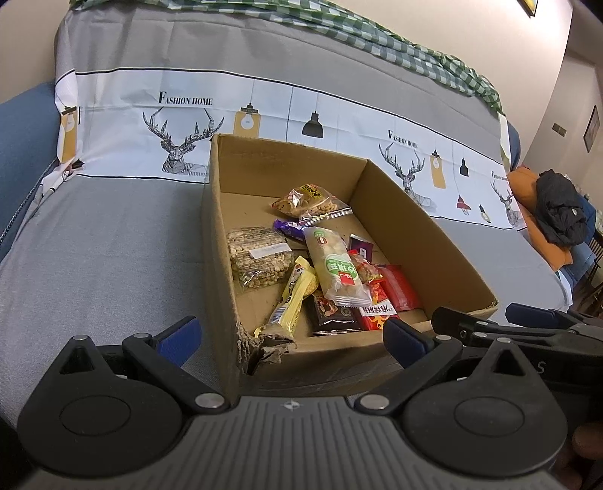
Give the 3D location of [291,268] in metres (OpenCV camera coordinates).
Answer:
(-0.002, 0.019, 0.324)

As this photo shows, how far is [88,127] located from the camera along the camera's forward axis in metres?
0.452

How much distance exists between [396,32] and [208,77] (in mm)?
681

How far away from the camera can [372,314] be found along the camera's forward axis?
0.313m

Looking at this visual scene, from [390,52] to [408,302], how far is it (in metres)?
0.723

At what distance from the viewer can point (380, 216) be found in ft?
1.471

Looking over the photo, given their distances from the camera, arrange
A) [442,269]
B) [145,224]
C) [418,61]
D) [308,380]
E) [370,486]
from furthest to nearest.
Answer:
[418,61] > [145,224] > [442,269] > [308,380] > [370,486]

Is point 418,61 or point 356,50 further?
point 418,61

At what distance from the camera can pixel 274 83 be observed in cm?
57.5

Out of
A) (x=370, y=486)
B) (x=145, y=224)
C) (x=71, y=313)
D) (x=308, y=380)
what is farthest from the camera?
(x=145, y=224)

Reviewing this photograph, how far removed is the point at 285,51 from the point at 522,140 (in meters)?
1.719

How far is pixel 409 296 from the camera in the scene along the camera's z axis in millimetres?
357

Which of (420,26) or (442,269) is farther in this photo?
(420,26)

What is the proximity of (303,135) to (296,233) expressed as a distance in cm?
36.8

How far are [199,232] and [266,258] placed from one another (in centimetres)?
14.1

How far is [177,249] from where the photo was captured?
1.173 ft

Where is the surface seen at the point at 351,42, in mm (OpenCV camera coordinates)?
(154, -562, 584)

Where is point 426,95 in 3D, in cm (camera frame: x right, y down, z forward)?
(43.5, -51.1, 73.8)

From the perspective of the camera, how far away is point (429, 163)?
30.89 inches

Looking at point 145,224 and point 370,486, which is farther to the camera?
point 145,224

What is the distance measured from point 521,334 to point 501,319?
1.449 ft

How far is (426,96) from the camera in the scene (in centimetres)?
73.7

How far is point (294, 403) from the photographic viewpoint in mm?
60
